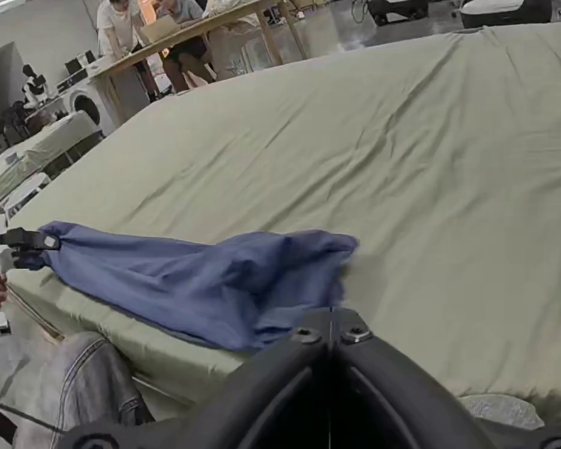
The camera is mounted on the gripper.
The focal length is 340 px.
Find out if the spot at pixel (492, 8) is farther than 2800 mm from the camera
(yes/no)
no
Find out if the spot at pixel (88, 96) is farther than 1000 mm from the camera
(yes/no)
yes
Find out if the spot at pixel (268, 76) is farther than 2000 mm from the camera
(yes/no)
no
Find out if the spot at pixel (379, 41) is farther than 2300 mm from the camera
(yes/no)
yes
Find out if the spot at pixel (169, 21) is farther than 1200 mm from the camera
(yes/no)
yes
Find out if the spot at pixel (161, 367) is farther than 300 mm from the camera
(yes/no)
yes
